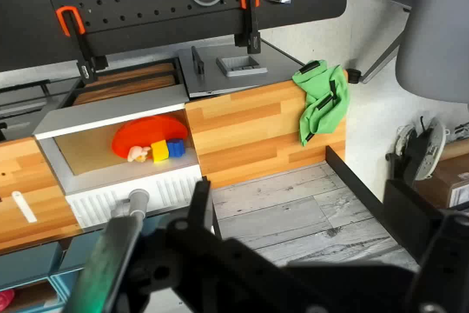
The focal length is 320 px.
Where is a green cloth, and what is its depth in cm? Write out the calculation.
Pixel: (325, 116)
Edges: (318, 60), (327, 133)
Size in the image = sqrt((327 - 318)^2 + (133 - 60)^2) = 74 px
Actual size: about 17.8 cm
Distance from the camera = focal length * actual size / size in the image = 320 * 17.8 / 74 = 77.0 cm
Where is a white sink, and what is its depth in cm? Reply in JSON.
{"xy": [84, 151], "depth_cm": 79.4}
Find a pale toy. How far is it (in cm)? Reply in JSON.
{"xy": [137, 152], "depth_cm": 80.7}
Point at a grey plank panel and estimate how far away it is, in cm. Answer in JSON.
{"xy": [272, 224], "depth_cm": 73.3}
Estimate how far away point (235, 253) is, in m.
0.091
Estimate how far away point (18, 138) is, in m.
0.695
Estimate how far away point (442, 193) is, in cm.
134.1
